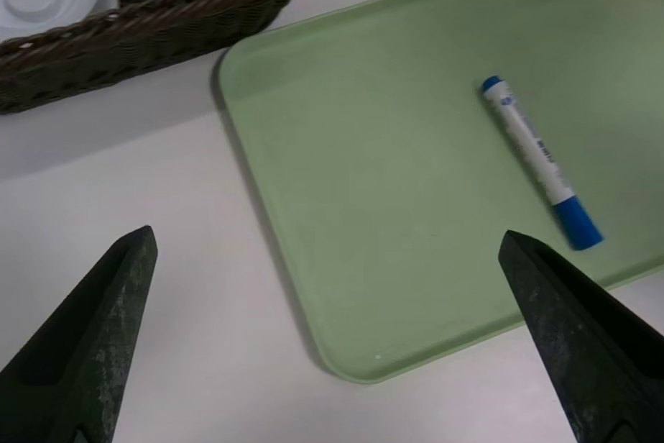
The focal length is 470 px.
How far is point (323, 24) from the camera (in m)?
0.36
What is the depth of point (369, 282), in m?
0.33
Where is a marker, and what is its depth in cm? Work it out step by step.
Location: (541, 162)
Edge pixels: (485, 80), (590, 247)
Size in the image = sqrt((590 - 485)^2 + (247 - 80)^2) = 197 px
Physical size ≈ 14.5 cm
Depth = focal length * physical size / size in the image = 470 * 14.5 / 197 = 34.6 cm
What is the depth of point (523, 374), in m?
0.32
